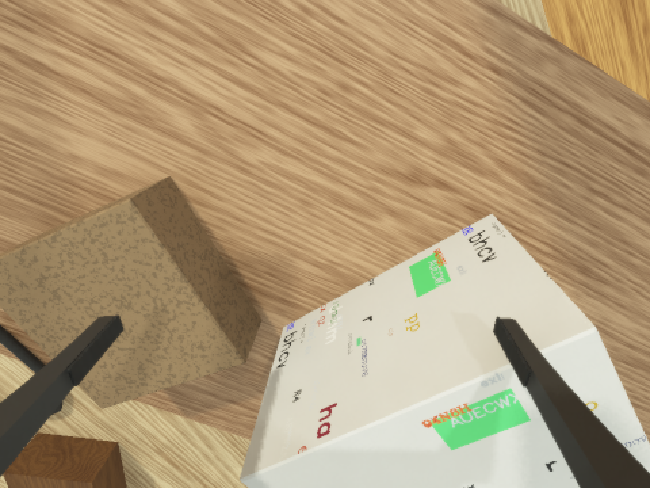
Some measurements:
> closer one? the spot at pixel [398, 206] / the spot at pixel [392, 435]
The spot at pixel [392, 435]
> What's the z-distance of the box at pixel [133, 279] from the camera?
Approx. 16.1 centimetres
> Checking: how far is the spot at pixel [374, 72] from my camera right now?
Approx. 14.9 centimetres
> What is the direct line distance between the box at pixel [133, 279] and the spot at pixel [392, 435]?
Approx. 12.1 centimetres
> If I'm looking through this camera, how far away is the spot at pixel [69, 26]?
Approx. 15.3 centimetres
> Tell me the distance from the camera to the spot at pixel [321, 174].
Approx. 17.0 centimetres
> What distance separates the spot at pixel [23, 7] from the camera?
Approx. 15.2 centimetres
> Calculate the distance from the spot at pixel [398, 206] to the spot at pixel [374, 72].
Approx. 6.0 centimetres
